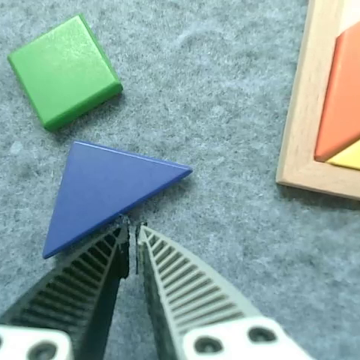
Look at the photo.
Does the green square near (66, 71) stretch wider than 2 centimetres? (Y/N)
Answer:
Y.
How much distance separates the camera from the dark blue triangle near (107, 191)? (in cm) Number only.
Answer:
12.7
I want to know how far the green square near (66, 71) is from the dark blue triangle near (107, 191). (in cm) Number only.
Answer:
5.1
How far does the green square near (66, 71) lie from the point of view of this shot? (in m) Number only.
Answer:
0.134
